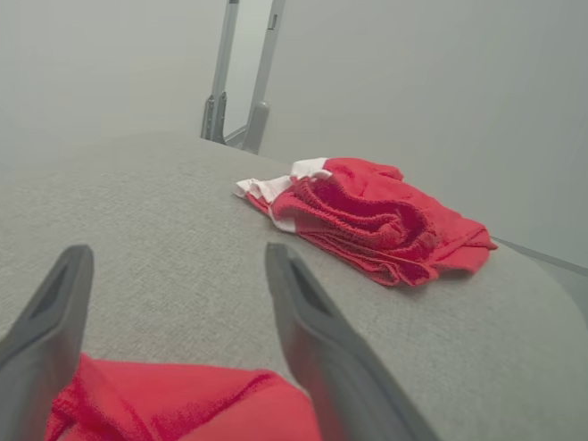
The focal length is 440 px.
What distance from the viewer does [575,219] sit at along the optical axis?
1.090m

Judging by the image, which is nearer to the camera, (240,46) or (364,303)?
(364,303)

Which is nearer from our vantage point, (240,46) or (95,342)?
(95,342)

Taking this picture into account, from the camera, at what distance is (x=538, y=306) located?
0.392 m

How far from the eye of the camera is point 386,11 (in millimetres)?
1030

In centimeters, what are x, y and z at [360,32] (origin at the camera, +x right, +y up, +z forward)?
(14.5, 42.8, 105.7)

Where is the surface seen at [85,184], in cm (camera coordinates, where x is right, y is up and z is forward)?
(-18.8, 3.4, 37.0)

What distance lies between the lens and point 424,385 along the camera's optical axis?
0.274 m

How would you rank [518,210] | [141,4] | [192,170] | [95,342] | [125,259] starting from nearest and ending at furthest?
1. [95,342]
2. [125,259]
3. [192,170]
4. [141,4]
5. [518,210]

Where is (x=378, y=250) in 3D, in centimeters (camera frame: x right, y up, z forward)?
(6.0, -2.2, 34.1)

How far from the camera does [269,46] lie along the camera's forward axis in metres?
1.108

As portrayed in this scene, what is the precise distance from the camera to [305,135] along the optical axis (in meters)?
1.172

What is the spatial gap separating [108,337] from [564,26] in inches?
43.06

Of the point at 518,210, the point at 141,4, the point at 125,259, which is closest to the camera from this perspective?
the point at 125,259

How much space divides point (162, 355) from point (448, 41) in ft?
3.323

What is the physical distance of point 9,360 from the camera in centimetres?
6.3

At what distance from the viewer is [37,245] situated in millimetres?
268

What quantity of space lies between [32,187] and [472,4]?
0.976m

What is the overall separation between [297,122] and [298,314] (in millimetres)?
1110

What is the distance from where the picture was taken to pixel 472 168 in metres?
1.131

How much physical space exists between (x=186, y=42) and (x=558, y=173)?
2.872 feet

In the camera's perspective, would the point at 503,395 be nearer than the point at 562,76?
Yes

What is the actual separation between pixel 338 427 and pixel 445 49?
1095 millimetres
